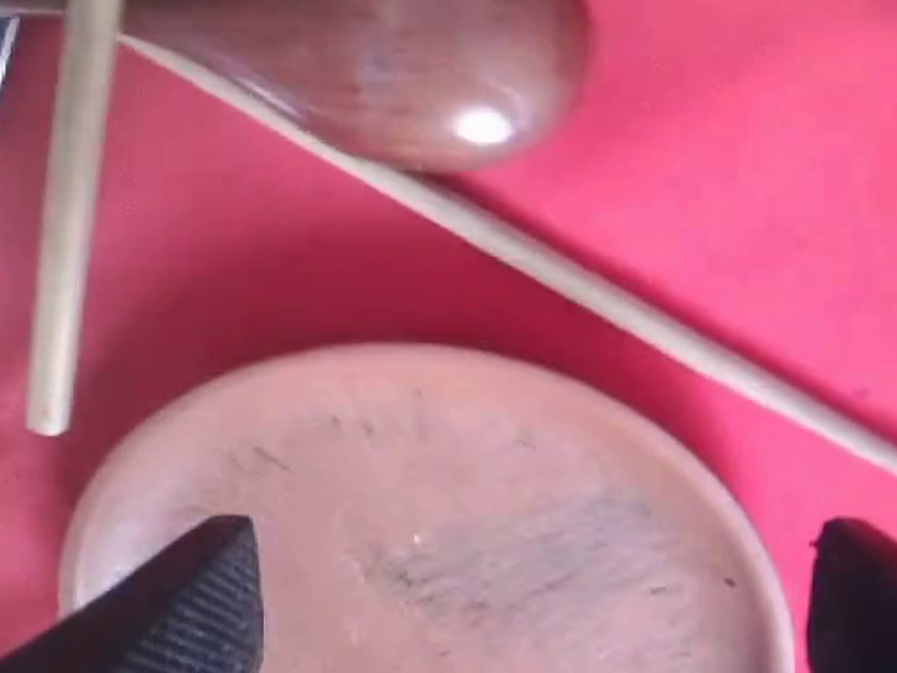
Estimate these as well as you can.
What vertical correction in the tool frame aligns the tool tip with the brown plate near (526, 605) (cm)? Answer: 4.2 cm down
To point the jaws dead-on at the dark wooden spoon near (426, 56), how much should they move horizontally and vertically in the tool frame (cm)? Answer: 1.5 cm left / 6.5 cm up
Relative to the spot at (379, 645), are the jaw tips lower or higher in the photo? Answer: higher
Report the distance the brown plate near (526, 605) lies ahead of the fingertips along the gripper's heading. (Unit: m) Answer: 0.048 m
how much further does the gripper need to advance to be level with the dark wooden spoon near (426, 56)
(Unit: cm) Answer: 3.5 cm
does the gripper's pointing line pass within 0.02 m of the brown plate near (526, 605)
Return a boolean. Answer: false
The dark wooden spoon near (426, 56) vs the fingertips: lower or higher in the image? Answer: higher
